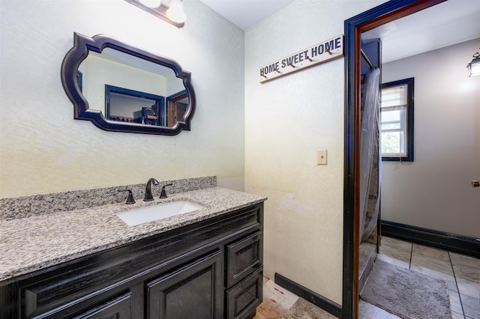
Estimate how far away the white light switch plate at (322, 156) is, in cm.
151.5
